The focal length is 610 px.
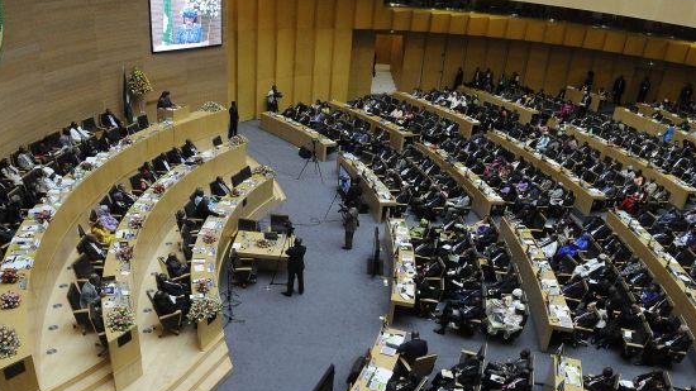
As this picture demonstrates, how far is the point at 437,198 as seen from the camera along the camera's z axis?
15910mm

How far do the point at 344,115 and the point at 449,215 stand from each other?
859 cm

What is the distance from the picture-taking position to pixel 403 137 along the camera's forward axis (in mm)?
20508

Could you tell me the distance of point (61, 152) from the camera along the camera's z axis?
14.2 metres

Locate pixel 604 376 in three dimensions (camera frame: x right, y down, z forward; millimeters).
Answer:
(3998, 2823, 9494)

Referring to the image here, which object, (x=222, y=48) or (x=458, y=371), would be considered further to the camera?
(x=222, y=48)

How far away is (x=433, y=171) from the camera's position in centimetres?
1818

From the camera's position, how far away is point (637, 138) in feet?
68.7

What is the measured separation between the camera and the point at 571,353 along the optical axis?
11.3 m

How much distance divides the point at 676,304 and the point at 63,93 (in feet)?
49.0

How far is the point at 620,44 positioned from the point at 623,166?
34.9 feet

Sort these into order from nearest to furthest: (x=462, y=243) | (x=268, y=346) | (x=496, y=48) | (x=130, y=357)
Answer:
(x=130, y=357) < (x=268, y=346) < (x=462, y=243) < (x=496, y=48)

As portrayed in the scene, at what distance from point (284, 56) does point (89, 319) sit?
17.0 meters

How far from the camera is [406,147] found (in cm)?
1993

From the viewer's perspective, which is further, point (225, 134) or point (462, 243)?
point (225, 134)

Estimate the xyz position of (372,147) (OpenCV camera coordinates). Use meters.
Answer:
(0.80, -1.56, 19.63)

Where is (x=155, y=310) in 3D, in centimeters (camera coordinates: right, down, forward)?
(-338, 202, 1062)

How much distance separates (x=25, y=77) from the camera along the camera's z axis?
13783 mm

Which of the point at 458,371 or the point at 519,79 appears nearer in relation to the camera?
the point at 458,371

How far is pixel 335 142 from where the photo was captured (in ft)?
66.9

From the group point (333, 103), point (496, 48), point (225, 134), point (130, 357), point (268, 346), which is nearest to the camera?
point (130, 357)

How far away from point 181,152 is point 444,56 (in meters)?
17.4

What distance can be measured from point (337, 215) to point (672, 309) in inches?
314
